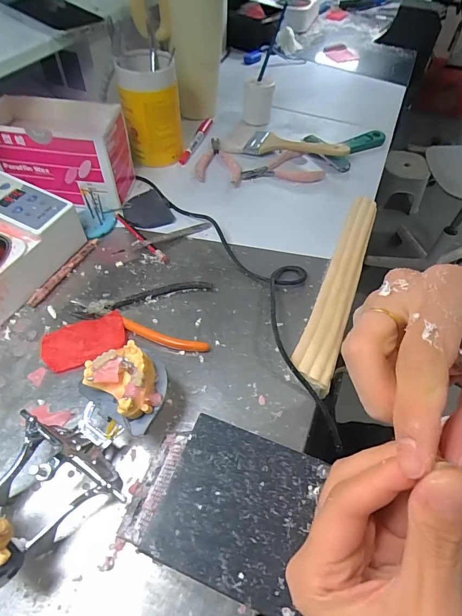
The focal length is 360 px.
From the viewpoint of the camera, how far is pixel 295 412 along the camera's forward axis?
0.329 meters

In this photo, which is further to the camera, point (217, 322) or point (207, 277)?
point (207, 277)

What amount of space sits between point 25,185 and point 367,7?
48.38 inches

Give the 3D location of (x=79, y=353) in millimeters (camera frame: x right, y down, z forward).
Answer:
(-149, 45, 353)

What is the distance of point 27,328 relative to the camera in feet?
1.220

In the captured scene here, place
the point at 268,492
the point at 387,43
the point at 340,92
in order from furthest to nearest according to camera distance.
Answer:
the point at 387,43 > the point at 340,92 > the point at 268,492

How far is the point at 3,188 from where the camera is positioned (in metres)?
0.406

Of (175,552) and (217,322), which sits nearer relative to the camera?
(175,552)

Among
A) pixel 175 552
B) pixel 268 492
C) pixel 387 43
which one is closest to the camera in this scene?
pixel 175 552

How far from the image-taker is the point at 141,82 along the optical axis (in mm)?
465

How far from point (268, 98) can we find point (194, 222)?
0.298m

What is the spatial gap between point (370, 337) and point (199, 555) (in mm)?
147

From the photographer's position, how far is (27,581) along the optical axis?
9.68 inches

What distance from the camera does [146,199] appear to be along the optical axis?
1.624ft

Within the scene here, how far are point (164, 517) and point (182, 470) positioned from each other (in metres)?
0.026

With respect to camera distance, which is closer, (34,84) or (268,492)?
(268,492)

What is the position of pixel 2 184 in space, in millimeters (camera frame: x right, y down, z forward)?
(-259, -140, 407)

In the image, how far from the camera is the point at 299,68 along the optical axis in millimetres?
820

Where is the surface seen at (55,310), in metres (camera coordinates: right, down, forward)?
(-0.190, 0.003, 0.388)

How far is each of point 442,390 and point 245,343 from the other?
247mm

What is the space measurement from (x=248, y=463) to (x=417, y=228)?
5.819 feet

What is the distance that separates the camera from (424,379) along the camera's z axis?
136mm

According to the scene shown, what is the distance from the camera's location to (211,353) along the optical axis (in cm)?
36.5
